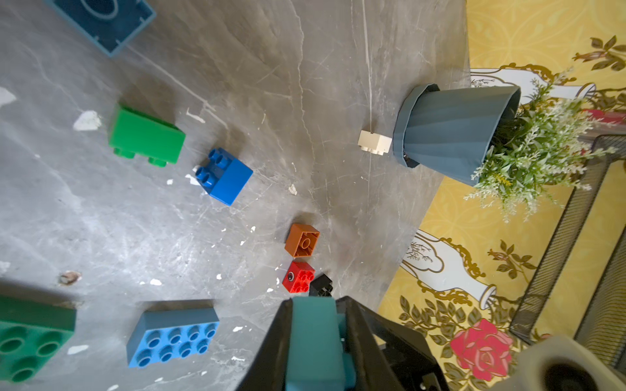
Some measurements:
Q1. What's the depth to the blue square brick at column 225, row 176, in cm? A rough figure will do.
A1. 16 cm

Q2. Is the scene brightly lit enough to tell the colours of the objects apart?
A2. Yes, the scene is lit well enough to tell the colours apart easily.

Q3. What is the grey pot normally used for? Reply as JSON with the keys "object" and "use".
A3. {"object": "grey pot", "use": "holding a plant"}

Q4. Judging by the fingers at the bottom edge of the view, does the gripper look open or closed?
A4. The gripper looks closed.

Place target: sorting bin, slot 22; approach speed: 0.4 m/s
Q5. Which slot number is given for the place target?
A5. Slot 22

